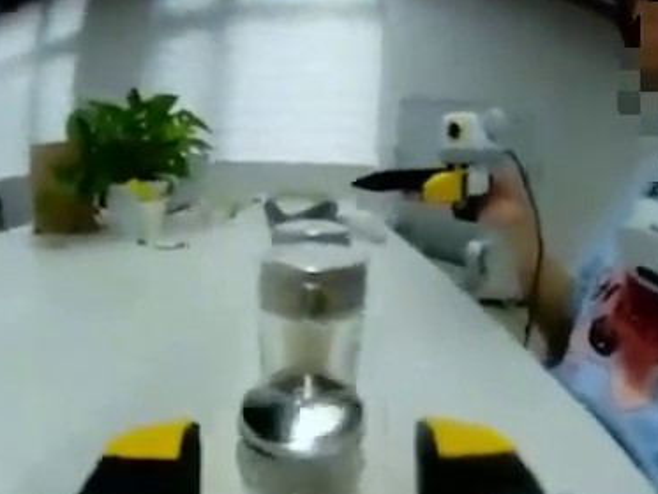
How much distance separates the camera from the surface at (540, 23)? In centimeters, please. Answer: 217.7 cm.
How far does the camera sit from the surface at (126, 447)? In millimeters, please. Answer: 80 mm.
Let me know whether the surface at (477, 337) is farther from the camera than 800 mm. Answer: No.
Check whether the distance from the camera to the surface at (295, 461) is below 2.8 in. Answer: No.
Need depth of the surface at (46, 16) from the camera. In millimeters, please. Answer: 2109 mm.
